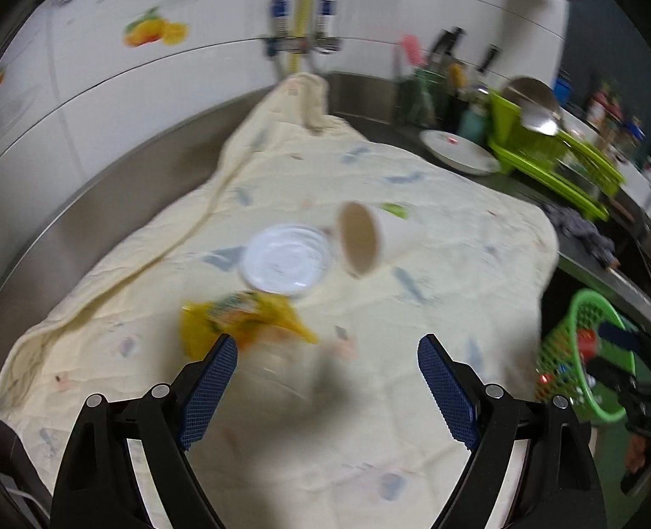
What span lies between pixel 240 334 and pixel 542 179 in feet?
2.20

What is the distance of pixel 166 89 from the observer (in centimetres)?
24.3

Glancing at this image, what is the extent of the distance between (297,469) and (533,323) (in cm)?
29.5

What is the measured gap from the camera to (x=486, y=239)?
0.32 meters

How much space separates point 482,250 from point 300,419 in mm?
292

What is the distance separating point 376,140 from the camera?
1.716 feet

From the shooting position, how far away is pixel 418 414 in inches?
7.09

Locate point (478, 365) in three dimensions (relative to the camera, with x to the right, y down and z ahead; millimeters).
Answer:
(146, 96, 205)

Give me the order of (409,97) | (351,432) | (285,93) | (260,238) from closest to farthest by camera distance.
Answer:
1. (351,432)
2. (260,238)
3. (285,93)
4. (409,97)

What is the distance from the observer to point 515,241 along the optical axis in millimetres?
318

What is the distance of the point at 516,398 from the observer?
7.09 inches

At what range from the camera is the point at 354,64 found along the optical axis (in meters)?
0.54

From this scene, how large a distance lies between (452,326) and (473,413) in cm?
19.1

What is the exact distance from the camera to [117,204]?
24.3 centimetres

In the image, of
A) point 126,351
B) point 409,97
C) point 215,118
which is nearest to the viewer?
point 126,351

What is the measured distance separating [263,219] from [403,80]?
1.869 ft

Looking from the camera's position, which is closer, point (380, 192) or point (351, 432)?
point (351, 432)

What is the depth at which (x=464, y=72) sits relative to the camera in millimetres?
546

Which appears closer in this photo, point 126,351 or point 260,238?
point 126,351

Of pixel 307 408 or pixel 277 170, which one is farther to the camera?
pixel 277 170

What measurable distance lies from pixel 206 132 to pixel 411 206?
1.066 ft

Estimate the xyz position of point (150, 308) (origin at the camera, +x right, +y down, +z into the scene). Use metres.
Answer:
(-0.185, 0.046, 0.229)

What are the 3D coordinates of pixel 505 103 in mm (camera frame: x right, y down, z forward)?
(369, -335, 365)
